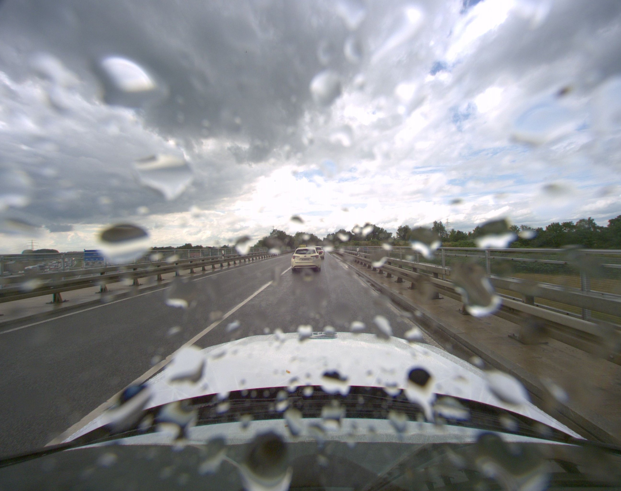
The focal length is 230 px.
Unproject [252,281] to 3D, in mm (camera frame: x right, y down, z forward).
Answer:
(-2712, 1602, 10125)

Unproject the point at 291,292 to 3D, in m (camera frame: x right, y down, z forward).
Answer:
(-0.76, 1.54, 7.47)

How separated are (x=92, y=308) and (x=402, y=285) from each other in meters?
8.91

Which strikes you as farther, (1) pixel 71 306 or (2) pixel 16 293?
(1) pixel 71 306

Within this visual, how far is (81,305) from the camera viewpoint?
617 centimetres

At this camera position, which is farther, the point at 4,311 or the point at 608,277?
the point at 608,277

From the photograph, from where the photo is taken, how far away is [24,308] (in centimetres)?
572

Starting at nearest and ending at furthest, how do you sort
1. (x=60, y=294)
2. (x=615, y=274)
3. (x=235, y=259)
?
(x=60, y=294) → (x=235, y=259) → (x=615, y=274)

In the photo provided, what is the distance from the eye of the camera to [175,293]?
25.6 ft

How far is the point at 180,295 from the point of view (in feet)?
24.4

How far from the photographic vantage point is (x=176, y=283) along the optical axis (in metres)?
10.0

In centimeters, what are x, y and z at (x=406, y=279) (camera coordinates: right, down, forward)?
(284, 108, 716)

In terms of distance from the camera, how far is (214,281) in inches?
411

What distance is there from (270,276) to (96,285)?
6.58 metres

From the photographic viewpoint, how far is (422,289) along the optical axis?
700cm

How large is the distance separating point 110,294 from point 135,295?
680 mm

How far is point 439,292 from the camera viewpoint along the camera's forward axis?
517cm

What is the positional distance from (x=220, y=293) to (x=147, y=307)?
209 centimetres

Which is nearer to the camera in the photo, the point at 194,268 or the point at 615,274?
the point at 194,268

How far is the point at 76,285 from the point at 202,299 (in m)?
3.56

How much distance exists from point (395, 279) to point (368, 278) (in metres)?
1.17

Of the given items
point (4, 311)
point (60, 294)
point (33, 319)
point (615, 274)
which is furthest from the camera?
point (615, 274)

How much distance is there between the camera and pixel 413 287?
24.1 feet
